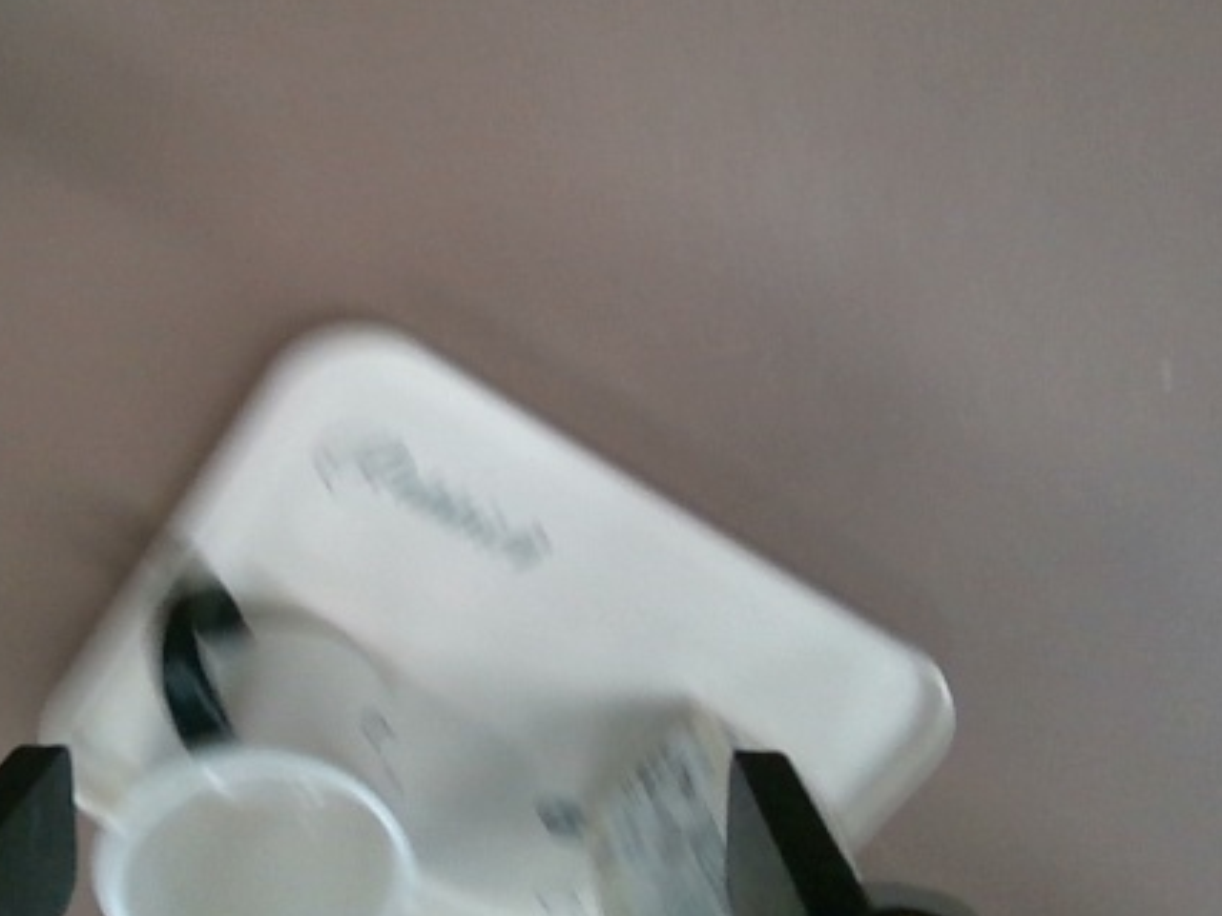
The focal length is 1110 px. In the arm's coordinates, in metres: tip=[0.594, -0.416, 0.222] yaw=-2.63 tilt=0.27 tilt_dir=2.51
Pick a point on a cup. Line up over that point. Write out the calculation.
Cup: pixel (247, 914)
Going straight down, the gripper lands at: (363, 364)
Gap right in the picture ~ -0.046 m
Gap up in the picture ~ -0.164 m
Picture right, in the arm's axes = (cos(yaw), sin(yaw)) = (cos(-2.63), sin(-2.63)) = (-0.872, -0.490)
Picture up, in the arm's axes = (-sin(yaw), cos(yaw)) = (0.490, -0.872)
Move = gap right * picture right + gap up * picture up = -0.046 * (-0.872, -0.490) + (-0.164) * (0.490, -0.872) = (-0.040, 0.166) m
Goal = tip + move = (0.594, -0.416) + (-0.040, 0.166) = (0.554, -0.250) m
Length of the move = sqrt((-0.040)**2 + 0.166**2) = 0.171 m
Lined up before moving (within 0.02 m)? 0.171 >= 0.02, so no
